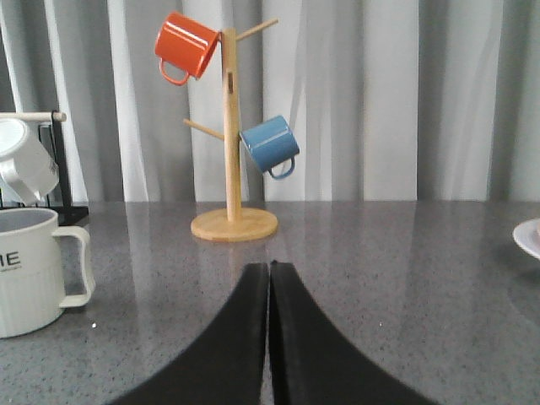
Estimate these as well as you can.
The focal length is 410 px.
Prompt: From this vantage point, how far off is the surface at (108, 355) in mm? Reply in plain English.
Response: 335 millimeters or so.

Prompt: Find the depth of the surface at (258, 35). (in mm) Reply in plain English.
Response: Close to 732 millimeters.

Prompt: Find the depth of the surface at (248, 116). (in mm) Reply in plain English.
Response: Around 774 millimeters.

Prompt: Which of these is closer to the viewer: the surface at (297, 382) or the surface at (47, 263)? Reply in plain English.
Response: It's the surface at (297, 382).

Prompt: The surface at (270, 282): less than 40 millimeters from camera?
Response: No.

